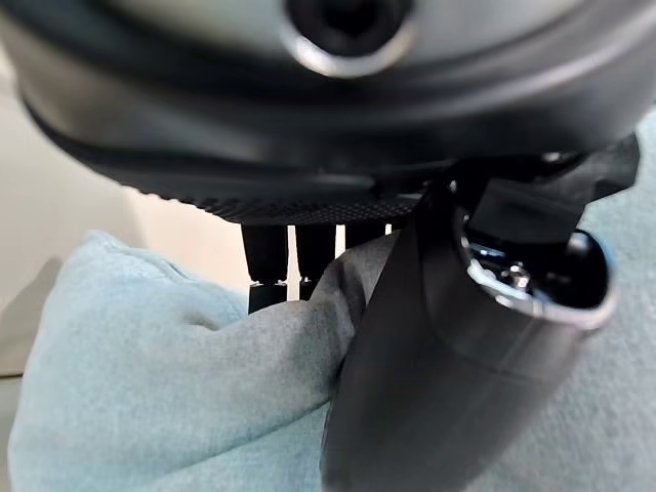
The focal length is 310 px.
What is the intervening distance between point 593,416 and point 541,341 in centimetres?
4.9

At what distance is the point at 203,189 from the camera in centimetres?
7.5

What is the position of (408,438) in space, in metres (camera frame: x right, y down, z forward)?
(0.019, 0.053, 0.092)

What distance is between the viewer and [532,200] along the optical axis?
63 mm

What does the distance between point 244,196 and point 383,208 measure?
39 mm

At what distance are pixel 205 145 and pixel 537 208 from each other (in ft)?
0.226

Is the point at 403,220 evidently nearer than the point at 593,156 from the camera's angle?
No

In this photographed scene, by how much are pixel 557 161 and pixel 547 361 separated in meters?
0.045

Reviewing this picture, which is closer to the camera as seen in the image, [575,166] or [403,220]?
[575,166]

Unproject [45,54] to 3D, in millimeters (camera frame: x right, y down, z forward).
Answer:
(-47, -32, 48)

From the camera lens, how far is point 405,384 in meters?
0.086

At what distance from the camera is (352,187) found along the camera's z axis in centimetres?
7.4

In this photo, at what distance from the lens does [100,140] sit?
0.062m

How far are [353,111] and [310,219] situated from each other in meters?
0.049

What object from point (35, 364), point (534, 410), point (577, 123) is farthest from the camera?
point (35, 364)

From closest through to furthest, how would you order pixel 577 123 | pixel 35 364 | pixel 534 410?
pixel 577 123
pixel 534 410
pixel 35 364

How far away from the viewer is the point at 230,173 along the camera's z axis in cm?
6.8

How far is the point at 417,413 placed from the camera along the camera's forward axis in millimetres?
88

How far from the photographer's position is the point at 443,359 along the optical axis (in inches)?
3.02

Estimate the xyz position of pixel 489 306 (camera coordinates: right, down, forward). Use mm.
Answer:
(32, 11, 67)

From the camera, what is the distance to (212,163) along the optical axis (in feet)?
0.215

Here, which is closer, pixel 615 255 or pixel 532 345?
pixel 532 345
